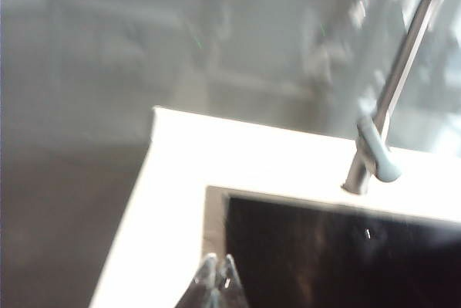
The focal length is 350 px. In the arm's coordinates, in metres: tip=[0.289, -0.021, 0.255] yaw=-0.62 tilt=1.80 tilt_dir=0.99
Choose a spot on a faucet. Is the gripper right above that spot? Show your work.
Faucet: pixel (372, 160)
Spot straight below the gripper: below the picture
Error right in the picture ≈ 0.194 m
Error up in the picture ≈ 0.383 m
Picture right, in the arm's axes = (cos(yaw), sin(yaw)) = (cos(-0.62), sin(-0.62)) = (0.814, -0.581)
Picture up, in the arm's axes = (-sin(yaw), cos(yaw)) = (0.581, 0.814)
Move = error right · picture right + error up · picture up = 0.194 · (0.814, -0.581) + 0.383 · (0.581, 0.814) = (0.380, 0.199) m
Goal = tip + move = (0.289, -0.021) + (0.380, 0.199) = (0.669, 0.178) m
Distance to move = √(0.380² + 0.199²) = 0.429 m
Lined up (within 0.02 m)? 0.429 ≥ 0.02, so no
